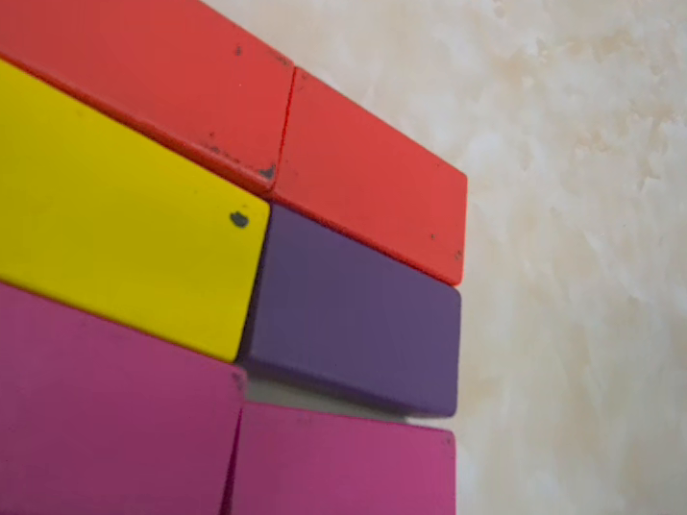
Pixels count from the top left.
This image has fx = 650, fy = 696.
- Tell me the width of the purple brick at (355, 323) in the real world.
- 3.0 cm.
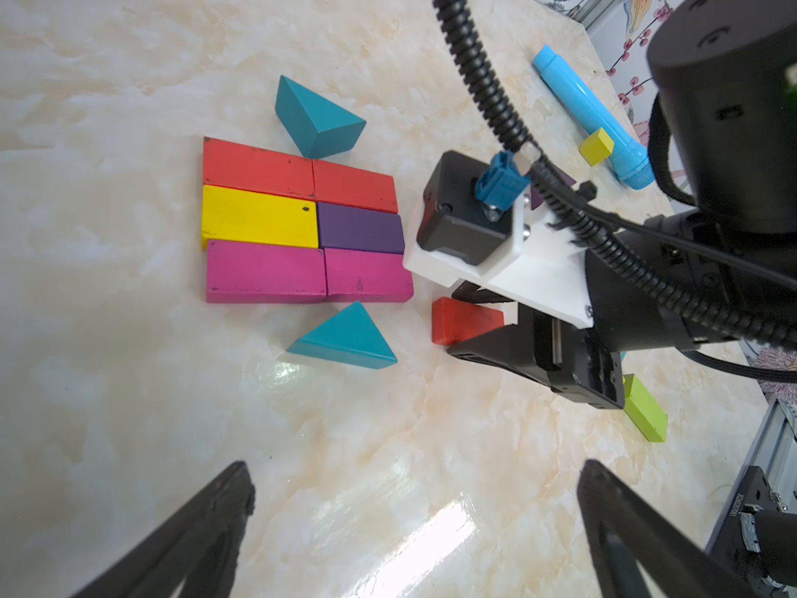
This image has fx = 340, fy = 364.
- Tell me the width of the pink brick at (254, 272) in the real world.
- 3.0 cm.
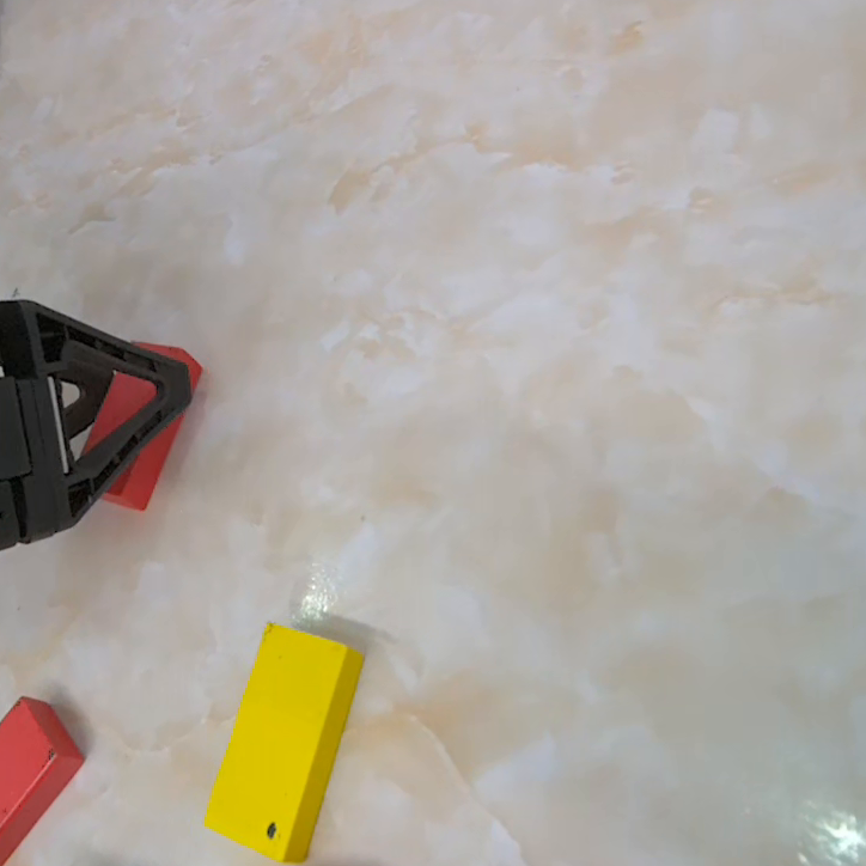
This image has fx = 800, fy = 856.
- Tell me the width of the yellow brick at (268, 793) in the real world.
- 3.3 cm.
